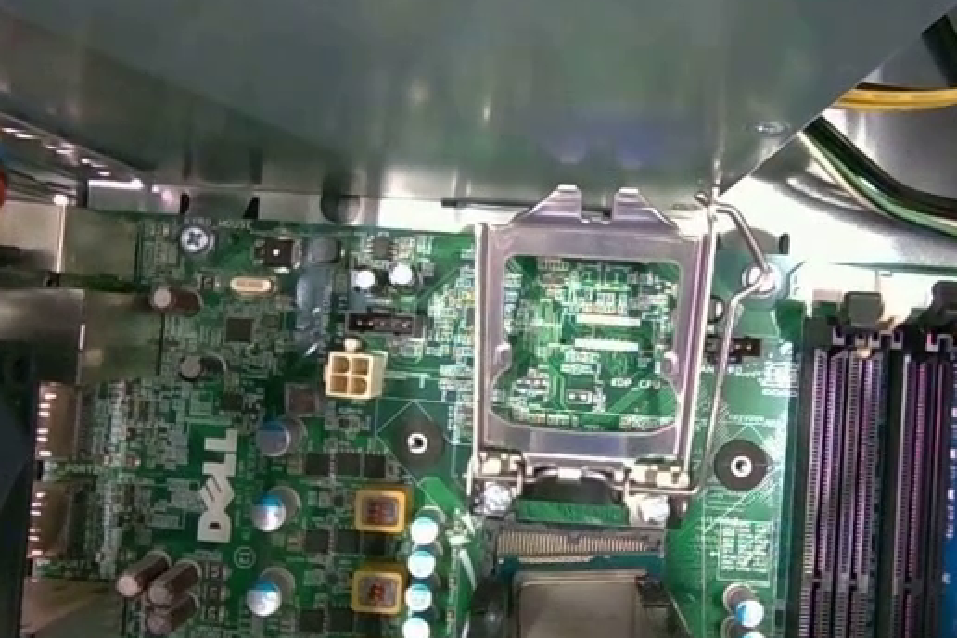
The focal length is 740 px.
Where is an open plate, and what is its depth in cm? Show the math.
Location: (590, 447)
Endpoints: (478, 327), (701, 329)
Apparent size = √((701 - 478)² + (329 - 327)²) = 223 px
Physical size ≈ 4.7 cm
Depth = focal length × physical size / apparent size = 740 × 4.7 / 223 = 15.6 cm
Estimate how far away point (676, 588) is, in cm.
17.1
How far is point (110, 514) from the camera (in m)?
0.173
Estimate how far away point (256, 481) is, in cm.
17.3
